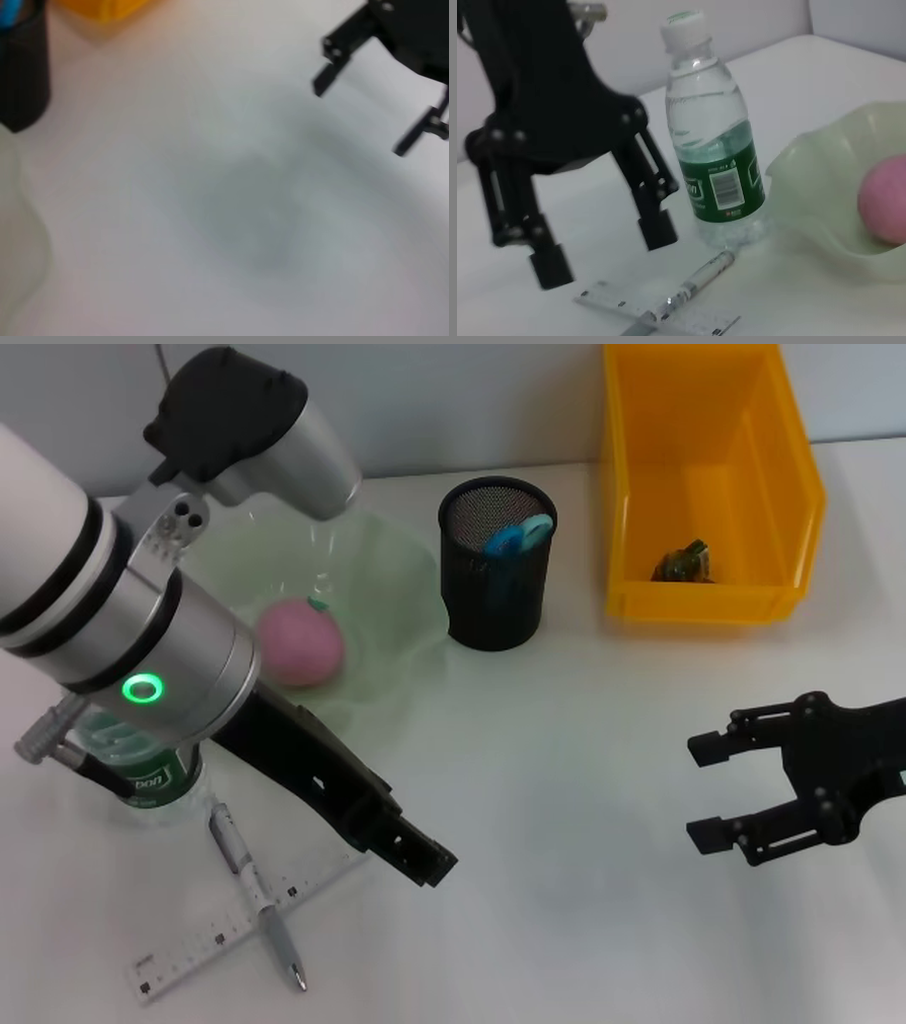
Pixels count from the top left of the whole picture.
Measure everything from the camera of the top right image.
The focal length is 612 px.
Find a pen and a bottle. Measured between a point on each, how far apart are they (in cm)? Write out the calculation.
Pen: at (664, 309), depth: about 43.0 cm
Bottle: at (713, 152), depth: about 43.7 cm
Gap in the image plane: about 11.7 cm
Depth gap = 43.7 - 43.0 = 0.7 cm
Distance = sqrt(gap in the image plane^2 + depth gap^2) = sqrt(11.7^2 + 0.7^2) = 11.7 cm
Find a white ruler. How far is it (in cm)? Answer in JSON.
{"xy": [703, 326], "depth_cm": 41.4}
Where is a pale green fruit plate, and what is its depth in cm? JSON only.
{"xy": [835, 163], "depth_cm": 49.9}
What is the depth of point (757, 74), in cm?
81.0
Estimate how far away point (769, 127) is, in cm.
66.3
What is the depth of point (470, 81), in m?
0.782
